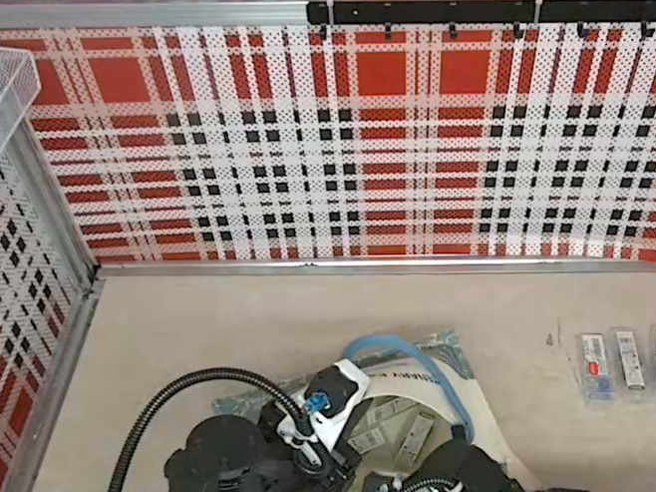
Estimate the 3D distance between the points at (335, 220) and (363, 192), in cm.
7.6
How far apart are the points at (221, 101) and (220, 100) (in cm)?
0.2
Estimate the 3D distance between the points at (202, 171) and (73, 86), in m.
0.212
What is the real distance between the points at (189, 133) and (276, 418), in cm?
60.4
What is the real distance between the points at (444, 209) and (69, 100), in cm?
58.5
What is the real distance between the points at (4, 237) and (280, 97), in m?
0.444
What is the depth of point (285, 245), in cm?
127.7
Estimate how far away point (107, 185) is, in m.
1.152
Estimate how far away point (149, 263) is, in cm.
128.1
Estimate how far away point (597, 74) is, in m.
1.019
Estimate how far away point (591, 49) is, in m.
0.981
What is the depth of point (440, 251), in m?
1.276
